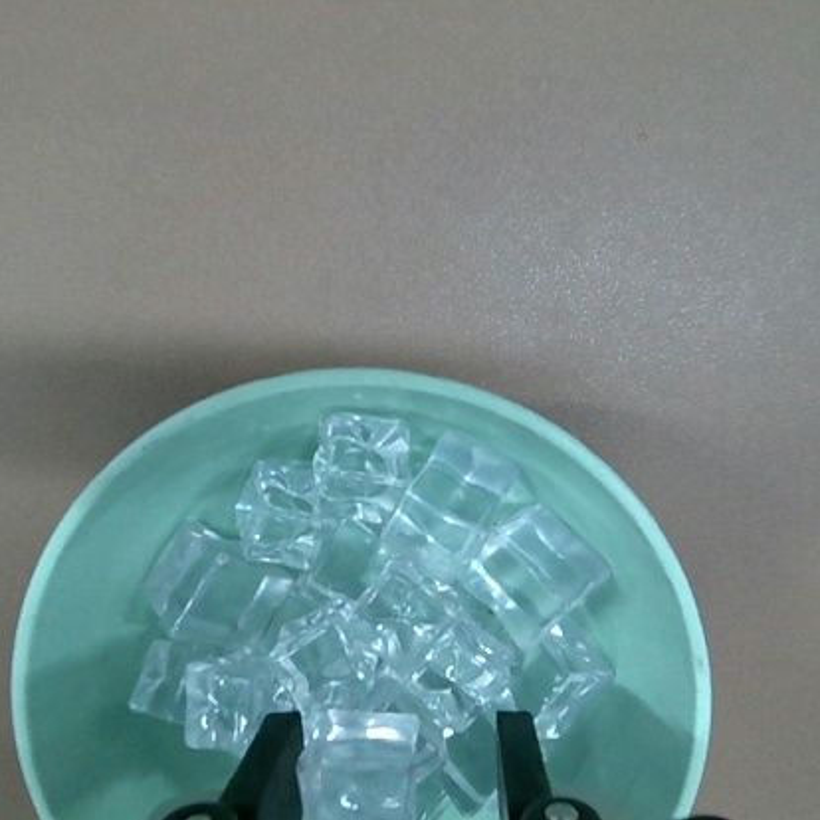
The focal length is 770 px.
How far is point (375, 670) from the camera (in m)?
0.170
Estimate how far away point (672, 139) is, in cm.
17.7
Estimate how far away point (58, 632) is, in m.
0.155
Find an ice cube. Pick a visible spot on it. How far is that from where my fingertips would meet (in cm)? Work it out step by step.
Where the fingertips would meet: pixel (397, 753), depth ≈ 16.4 cm
Ice cube: pixel (436, 529), depth ≈ 16.5 cm
Forward = object depth - fingertip depth = 16.5 - 16.4 = 0.1 cm
Right of the fingertips ≈ 0.8 cm
Down from the fingertips ≈ -4.8 cm
Total distance = √(forward² + right² + down²) = √(0.1² + 0.8² + (-4.8)²) = 4.9 cm
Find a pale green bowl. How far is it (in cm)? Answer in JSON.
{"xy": [102, 767], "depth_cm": 16.3}
